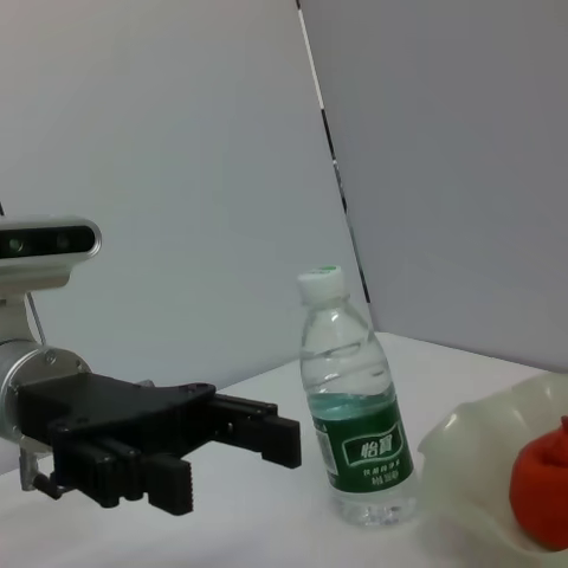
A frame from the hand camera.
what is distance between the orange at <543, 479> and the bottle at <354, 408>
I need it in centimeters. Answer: 11.6
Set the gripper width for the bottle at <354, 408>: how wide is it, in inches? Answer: 2.3
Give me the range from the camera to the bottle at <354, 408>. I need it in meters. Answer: 0.475
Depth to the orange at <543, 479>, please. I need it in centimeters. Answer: 41.0
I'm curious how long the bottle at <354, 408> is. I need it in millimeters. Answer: 181
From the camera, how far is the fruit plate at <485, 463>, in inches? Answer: 19.0
